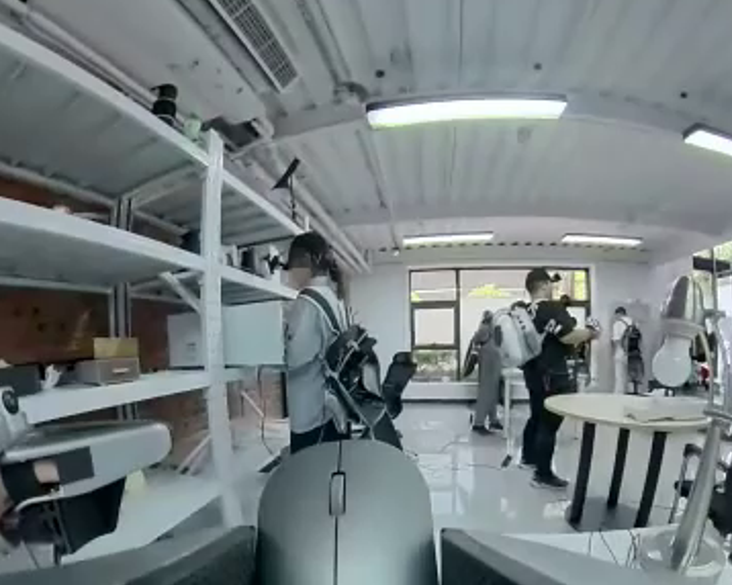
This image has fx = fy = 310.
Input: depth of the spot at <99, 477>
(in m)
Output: roughly 0.119 m
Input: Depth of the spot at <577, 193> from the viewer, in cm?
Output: roughly 346.1 cm
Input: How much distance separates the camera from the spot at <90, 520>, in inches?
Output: roughly 5.3 in
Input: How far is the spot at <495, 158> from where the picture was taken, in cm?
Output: roughly 298.7 cm
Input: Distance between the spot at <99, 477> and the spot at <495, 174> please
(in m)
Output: roughly 3.790 m
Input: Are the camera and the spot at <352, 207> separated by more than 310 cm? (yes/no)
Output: yes
